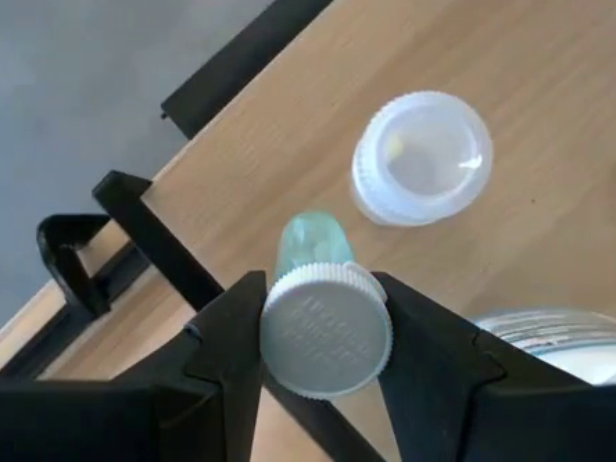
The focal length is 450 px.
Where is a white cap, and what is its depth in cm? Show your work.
Pixel: (321, 326)
Edge pixels: (326, 262), (326, 398)
Size in pixels = 398 - 262 = 136 px
Real size ≈ 2.7 cm
Depth = focal length * real size / size in pixels = 450 * 2.7 / 136 = 8.9 cm
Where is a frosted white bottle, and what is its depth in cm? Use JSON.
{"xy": [423, 160], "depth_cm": 10.8}
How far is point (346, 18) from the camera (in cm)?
17.2
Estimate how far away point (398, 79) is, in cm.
16.9
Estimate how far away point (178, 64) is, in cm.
120.8
